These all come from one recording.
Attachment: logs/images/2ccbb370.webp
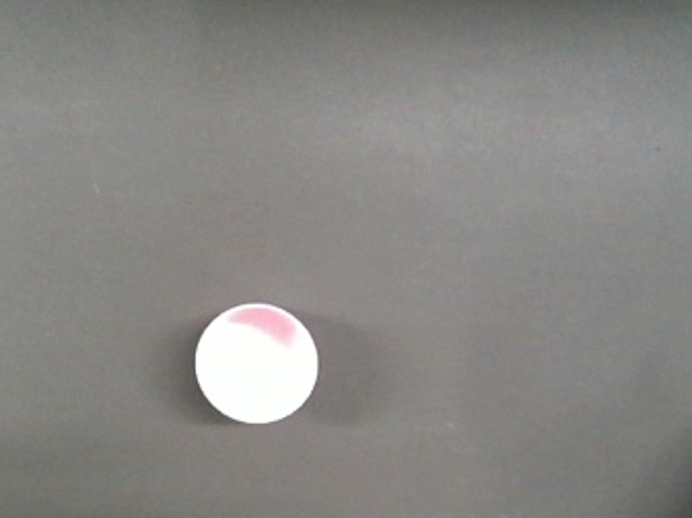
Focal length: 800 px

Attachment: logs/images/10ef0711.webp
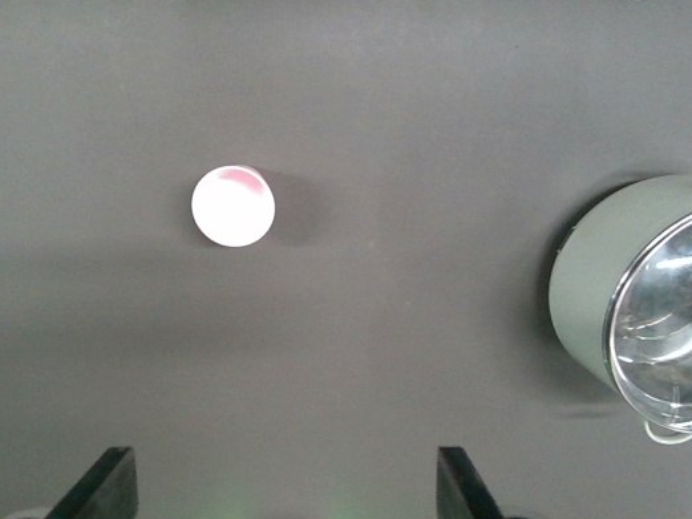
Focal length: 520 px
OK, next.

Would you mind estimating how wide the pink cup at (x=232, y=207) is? 7.9 cm
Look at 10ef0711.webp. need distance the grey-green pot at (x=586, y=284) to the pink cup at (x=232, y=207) 36.9 cm
